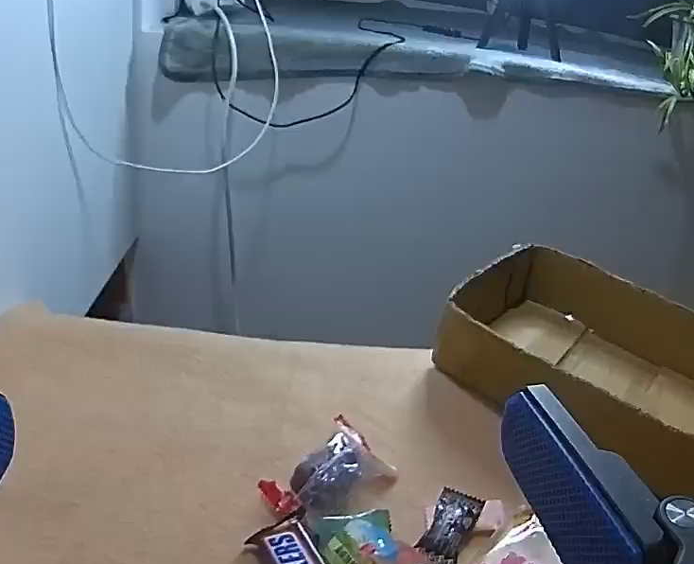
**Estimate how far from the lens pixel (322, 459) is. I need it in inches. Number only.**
13.4

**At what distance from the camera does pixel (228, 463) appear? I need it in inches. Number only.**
14.0

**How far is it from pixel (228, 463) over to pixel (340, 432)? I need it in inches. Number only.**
3.0

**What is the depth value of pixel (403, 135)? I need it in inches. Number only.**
31.3

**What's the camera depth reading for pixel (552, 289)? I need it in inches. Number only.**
21.5

